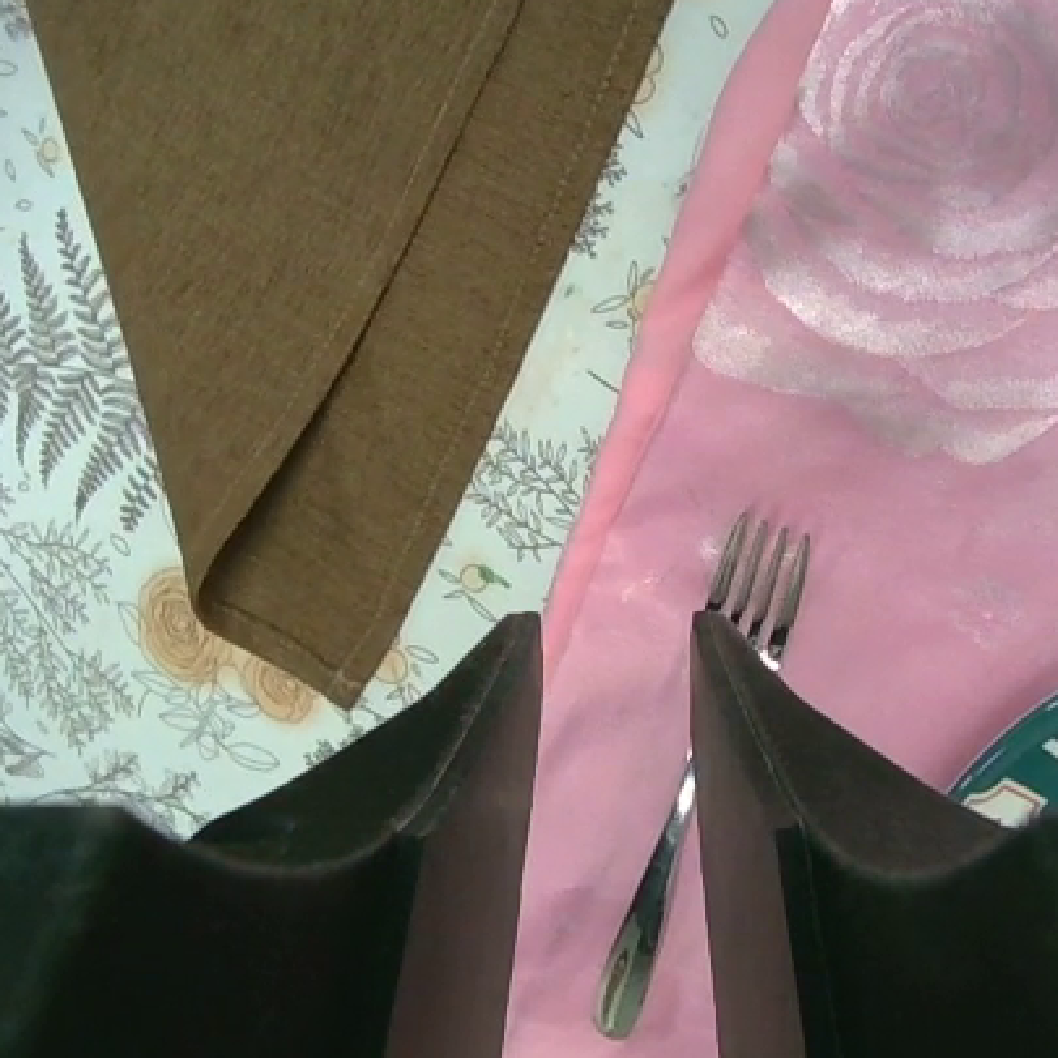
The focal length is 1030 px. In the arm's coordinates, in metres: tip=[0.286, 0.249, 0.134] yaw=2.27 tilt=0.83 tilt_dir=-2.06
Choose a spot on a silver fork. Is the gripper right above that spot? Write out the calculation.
Silver fork: pixel (745, 596)
Going straight down, the gripper lands at: (787, 533)
Gap right in the picture ≈ -0.010 m
Gap up in the picture ≈ -0.016 m
Picture right, in the arm's axes = (cos(yaw), sin(yaw)) = (cos(2.27), sin(2.27)) = (-0.644, 0.765)
Picture up, in the arm's axes = (-sin(yaw), cos(yaw)) = (-0.765, -0.644)
Move = gap right × picture right + gap up × picture up = -0.010 × (-0.644, 0.765) + (-0.016) × (-0.765, -0.644) = (0.019, 0.003) m
New position = tip + move = (0.286, 0.249) + (0.019, 0.003) = (0.305, 0.252) m
Distance to move = √(0.019² + 0.003²) = 0.019 m
Lined up (within 0.02 m)? 0.019 < 0.02, so yes
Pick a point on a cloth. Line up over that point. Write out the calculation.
Cloth: pixel (1054, 304)
Going straight down, the gripper lands at: (787, 533)
Gap right in the picture ≈ 0.057 m
Gap up in the picture ≈ 0.054 m
Picture right, in the arm's axes = (cos(yaw), sin(yaw)) = (cos(2.27), sin(2.27)) = (-0.644, 0.765)
Picture up, in the arm's axes = (-sin(yaw), cos(yaw)) = (-0.765, -0.644)
Move = gap right × picture right + gap up × picture up = 0.057 × (-0.644, 0.765) + 0.054 × (-0.765, -0.644) = (-0.078, 0.009) m
New position = tip + move = (0.286, 0.249) + (-0.078, 0.009) = (0.208, 0.258) m
Distance to move = √((-0.078)² + 0.009²) = 0.079 m
Lined up before moving (within 0.02 m)? 0.079 ≥ 0.02, so no
